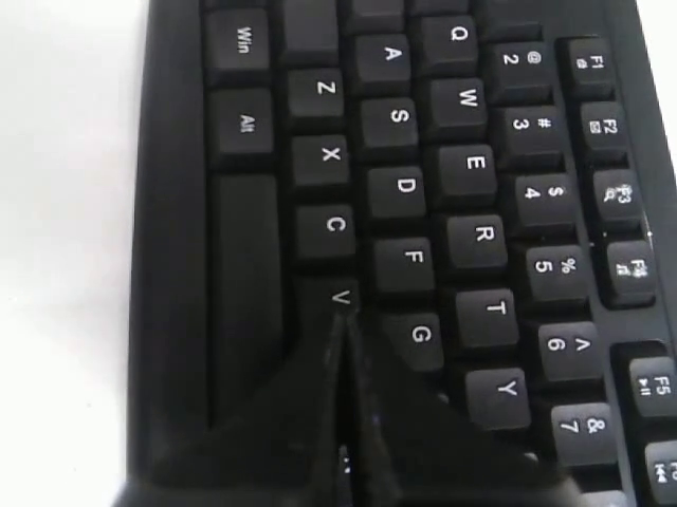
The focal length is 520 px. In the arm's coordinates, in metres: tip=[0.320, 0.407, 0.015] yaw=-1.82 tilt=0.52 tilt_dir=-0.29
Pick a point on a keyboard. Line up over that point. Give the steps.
Keyboard: at (442, 171)
Going straight down, the gripper lands at: (343, 377)
Error right in the picture: about 0.025 m
Error up in the picture: about 0.052 m
Picture right, in the arm's axes = (cos(yaw), sin(yaw)) = (cos(-1.82), sin(-1.82)) = (-0.247, -0.969)
Picture up, in the arm's axes = (-sin(yaw), cos(yaw)) = (0.969, -0.247)
Move = error right * picture right + error up * picture up = 0.025 * (-0.247, -0.969) + 0.052 * (0.969, -0.247) = (0.044, -0.037) m
Goal = tip + move = (0.320, 0.407) + (0.044, -0.037) = (0.364, 0.370) m
Distance to move = sqrt(0.044^2 + (-0.037)^2) = 0.057 m
Already lined up (within 0.02 m)? 0.057 >= 0.02, so no
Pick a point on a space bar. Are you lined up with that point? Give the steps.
Space bar: at (245, 275)
Going straight down, the gripper lands at: (343, 377)
Error right in the picture: about -0.024 m
Error up in the picture: about 0.024 m
Picture right, in the arm's axes = (cos(yaw), sin(yaw)) = (cos(-1.82), sin(-1.82)) = (-0.247, -0.969)
Picture up, in the arm's axes = (-sin(yaw), cos(yaw)) = (0.969, -0.247)
Move = error right * picture right + error up * picture up = -0.024 * (-0.247, -0.969) + 0.024 * (0.969, -0.247) = (0.029, 0.017) m
Goal = tip + move = (0.320, 0.407) + (0.029, 0.017) = (0.349, 0.424) m
Distance to move = sqrt(0.029^2 + 0.017^2) = 0.034 m
Lined up (within 0.02 m)? 0.034 >= 0.02, so no
